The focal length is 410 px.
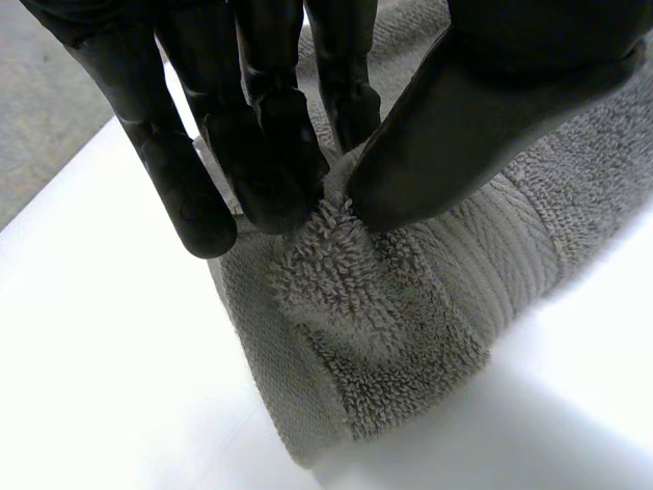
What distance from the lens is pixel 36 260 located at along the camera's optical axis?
436mm

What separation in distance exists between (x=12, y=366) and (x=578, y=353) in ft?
1.356

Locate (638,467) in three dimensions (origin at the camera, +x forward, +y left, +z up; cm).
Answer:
(16.5, -12.9, -9.2)

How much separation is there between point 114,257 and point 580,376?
35.4 cm

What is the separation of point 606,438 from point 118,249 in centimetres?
37.0

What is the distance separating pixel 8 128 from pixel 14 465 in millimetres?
436

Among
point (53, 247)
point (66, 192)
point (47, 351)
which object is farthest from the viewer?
point (66, 192)

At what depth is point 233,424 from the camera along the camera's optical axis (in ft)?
0.772

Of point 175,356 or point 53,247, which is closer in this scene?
point 175,356

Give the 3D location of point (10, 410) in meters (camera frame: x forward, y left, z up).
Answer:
(0.306, 0.240, -0.126)

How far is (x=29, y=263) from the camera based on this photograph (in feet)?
1.448

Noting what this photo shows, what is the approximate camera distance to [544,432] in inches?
7.16

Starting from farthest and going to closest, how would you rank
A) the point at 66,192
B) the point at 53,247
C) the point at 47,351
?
the point at 66,192 > the point at 53,247 > the point at 47,351

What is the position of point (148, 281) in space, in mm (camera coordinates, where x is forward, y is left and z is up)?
(321, 140, -29)

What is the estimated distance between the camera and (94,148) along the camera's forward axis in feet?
1.757

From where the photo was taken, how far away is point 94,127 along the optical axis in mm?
582

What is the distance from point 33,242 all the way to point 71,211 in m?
0.059

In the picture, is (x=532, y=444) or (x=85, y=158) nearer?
(x=532, y=444)

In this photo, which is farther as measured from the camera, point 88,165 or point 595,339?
point 88,165

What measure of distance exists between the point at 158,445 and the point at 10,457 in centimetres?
12.4

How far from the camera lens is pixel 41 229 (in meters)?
0.479

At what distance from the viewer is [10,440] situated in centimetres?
28.8

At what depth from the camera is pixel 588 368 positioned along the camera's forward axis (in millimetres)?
190
